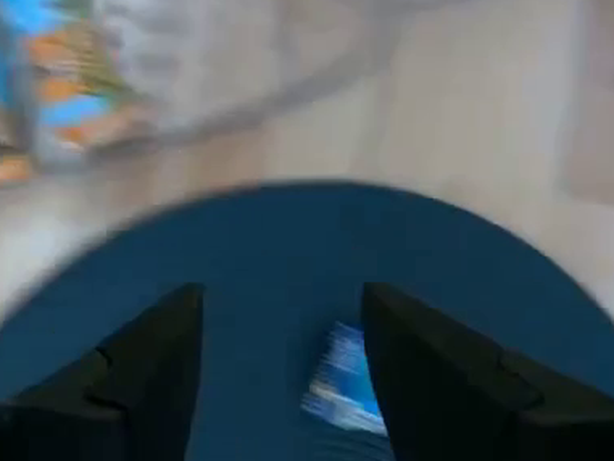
The camera sees point column 290, row 16 at a depth of 9.5 in.
The camera sees point column 260, row 36 at a depth of 9.4 in.
The camera sees point column 485, row 199 at a depth of 10.1 in.
The camera sees point column 55, row 99 at a depth of 8.0 in.
